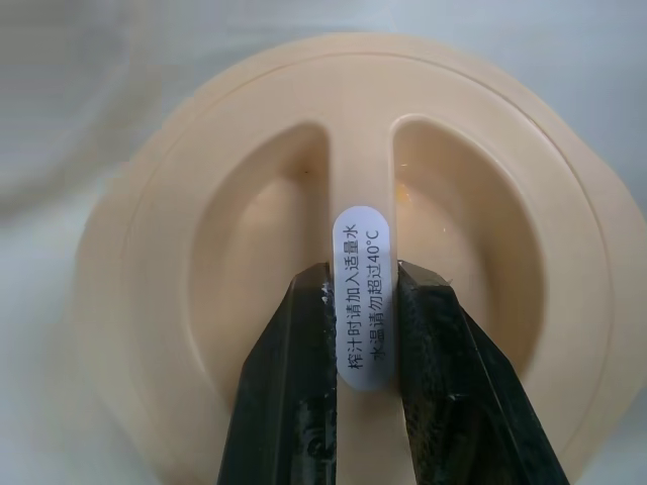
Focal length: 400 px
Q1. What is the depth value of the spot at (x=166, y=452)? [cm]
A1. 8.7

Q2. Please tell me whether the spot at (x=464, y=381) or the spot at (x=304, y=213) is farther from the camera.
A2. spot at (x=304, y=213)

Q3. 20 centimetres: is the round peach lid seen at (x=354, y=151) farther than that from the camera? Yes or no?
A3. no

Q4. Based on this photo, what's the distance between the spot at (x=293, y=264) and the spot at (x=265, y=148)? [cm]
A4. 3.1

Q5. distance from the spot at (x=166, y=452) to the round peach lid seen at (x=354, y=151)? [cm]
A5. 8.1

